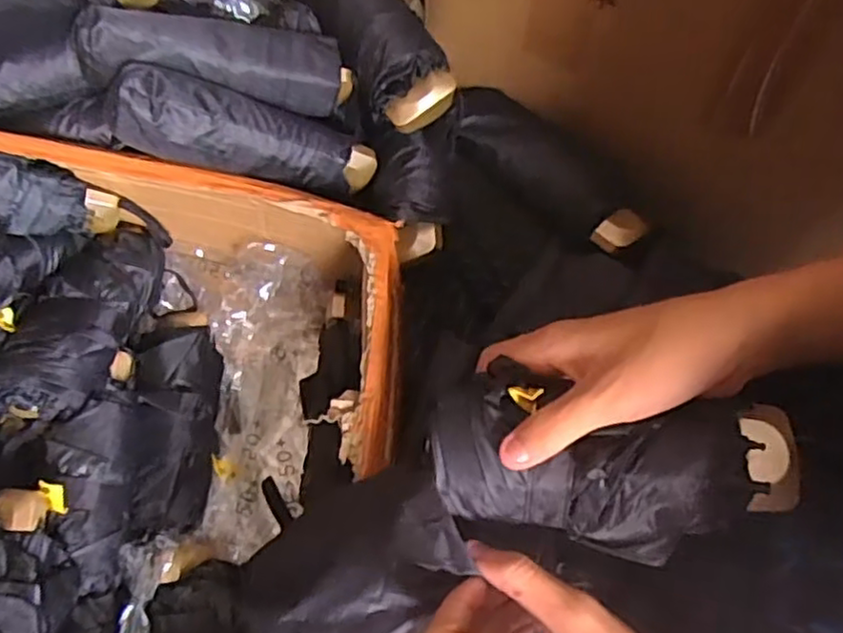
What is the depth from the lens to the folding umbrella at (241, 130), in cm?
45.5
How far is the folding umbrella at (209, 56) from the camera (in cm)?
44.4
